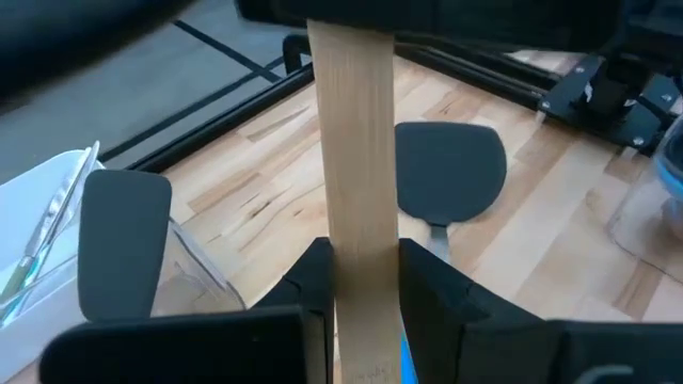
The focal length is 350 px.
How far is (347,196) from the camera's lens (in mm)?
96

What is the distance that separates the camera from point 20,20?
2.34 m

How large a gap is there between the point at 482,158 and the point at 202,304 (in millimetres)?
316

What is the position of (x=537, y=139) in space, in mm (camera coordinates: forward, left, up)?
(438, -247, 72)

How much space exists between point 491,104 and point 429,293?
484 millimetres

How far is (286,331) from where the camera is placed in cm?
3.6

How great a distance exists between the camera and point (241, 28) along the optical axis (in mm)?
2641

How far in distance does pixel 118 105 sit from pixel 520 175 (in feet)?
7.87

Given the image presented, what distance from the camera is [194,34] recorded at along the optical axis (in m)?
2.63

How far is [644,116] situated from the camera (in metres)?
0.41

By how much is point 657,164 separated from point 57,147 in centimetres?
246.9

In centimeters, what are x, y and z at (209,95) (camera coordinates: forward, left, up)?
(210.0, 81.8, 61.0)

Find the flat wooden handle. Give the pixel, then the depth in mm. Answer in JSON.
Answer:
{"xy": [362, 256], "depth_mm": 100}

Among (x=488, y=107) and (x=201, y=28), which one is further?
(x=201, y=28)

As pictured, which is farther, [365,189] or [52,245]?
[52,245]

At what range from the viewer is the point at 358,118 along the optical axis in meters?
0.09

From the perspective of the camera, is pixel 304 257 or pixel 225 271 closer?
pixel 304 257

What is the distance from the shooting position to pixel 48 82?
7.645 ft
